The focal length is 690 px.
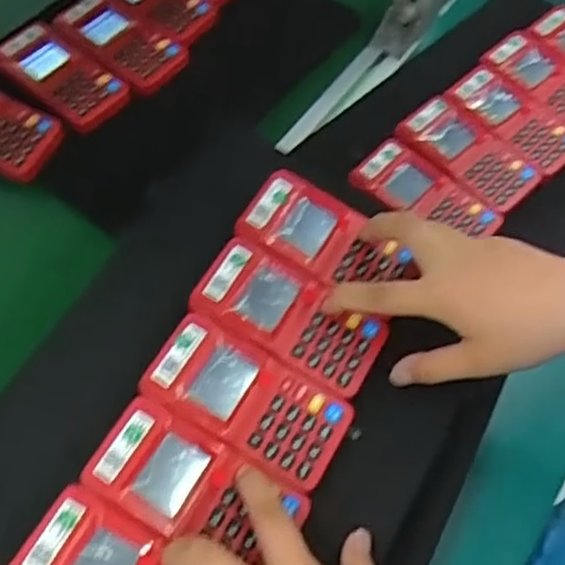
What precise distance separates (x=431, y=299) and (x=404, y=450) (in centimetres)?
10.1

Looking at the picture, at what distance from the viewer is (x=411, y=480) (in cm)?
43.8

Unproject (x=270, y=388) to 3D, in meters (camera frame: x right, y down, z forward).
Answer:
(-0.007, 0.064, 0.421)

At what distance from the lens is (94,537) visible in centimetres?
38.0

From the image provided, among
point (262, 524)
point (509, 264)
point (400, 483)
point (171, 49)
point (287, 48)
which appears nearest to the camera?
point (262, 524)

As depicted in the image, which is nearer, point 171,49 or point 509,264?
point 509,264

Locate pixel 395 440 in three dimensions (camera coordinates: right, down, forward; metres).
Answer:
(0.072, 0.100, 0.441)

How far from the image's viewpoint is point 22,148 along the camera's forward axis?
1.922ft

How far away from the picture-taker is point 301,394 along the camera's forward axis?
16.69 inches

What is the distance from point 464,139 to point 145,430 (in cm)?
36.5

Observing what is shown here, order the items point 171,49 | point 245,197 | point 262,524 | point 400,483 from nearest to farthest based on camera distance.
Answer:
point 262,524 < point 400,483 < point 245,197 < point 171,49

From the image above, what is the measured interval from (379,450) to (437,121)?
0.975 ft

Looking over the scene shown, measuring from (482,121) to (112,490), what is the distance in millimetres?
425

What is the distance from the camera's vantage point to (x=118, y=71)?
64.4 cm

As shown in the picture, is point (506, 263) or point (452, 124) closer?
point (506, 263)

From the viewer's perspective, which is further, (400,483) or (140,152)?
(140,152)

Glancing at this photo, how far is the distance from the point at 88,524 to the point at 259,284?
0.175m

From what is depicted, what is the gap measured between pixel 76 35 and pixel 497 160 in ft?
1.309

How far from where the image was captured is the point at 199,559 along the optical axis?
0.334 m

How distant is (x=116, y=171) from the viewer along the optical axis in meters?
0.590

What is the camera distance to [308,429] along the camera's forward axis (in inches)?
16.38

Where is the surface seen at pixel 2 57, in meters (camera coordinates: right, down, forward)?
(-0.254, -0.203, 0.628)

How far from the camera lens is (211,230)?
1.958ft
